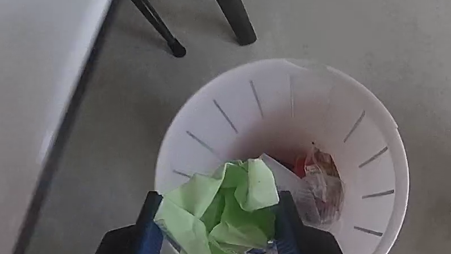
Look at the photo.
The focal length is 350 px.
The direct distance between the green paper seen at (218, 216) and the white trash bin seen at (275, 107) works out to 34.2 centimeters.
The width across the green paper works out to 3.8 centimeters.
The distance between the lens and the white trash bin is 44.4 centimeters.
